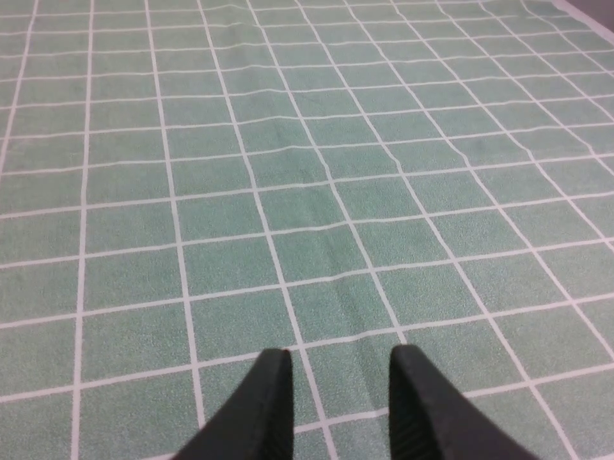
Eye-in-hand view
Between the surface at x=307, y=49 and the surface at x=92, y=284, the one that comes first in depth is the surface at x=92, y=284.
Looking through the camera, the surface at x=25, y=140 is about 377 millimetres away.
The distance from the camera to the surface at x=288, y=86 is 452 millimetres.
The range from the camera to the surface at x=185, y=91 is 437 millimetres.
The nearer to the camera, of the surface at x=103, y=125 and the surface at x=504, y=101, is the surface at x=103, y=125.
